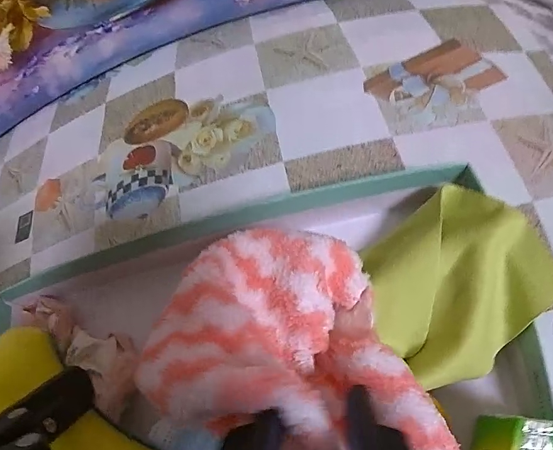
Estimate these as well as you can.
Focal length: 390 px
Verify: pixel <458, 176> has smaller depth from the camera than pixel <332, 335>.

No.

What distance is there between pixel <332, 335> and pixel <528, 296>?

8.6 centimetres.

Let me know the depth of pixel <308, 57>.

26.7 centimetres.

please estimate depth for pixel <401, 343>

14.7 centimetres.

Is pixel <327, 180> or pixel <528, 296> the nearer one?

Pixel <528, 296>.

